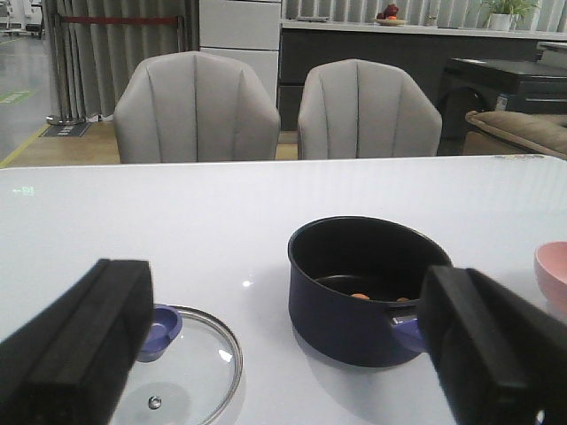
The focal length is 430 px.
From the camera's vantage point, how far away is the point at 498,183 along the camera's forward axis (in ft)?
3.02

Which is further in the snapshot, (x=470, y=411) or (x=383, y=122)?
(x=383, y=122)

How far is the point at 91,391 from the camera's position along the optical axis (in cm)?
7.4

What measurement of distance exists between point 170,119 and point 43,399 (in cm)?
132.8

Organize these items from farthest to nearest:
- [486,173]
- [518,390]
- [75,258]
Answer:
[486,173] > [75,258] > [518,390]

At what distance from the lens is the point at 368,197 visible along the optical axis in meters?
0.82

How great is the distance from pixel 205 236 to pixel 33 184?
1.215ft

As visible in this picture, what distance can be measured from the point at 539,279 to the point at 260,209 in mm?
421

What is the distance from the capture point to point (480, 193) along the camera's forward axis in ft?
2.83

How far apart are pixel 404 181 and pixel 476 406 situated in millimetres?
856

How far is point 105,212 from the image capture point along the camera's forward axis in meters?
0.71

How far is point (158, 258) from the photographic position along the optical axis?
1.953 ft

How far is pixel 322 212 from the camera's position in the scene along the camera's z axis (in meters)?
0.75

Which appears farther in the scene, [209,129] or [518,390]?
[209,129]

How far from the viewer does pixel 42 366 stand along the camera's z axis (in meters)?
0.07

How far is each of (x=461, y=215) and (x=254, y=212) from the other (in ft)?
1.19

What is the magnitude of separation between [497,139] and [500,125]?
0.06 meters

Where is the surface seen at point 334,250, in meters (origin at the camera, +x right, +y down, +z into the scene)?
(0.063, 0.072, 0.545)

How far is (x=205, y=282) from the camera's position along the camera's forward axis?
1.805 feet

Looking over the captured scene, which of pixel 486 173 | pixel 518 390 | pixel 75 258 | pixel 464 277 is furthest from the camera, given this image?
pixel 486 173

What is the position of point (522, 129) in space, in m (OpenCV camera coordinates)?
(0.900, -0.239, 1.657)

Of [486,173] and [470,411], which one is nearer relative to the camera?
[470,411]

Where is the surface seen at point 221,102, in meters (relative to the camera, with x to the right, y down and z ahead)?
(-0.195, -0.284, 1.360)
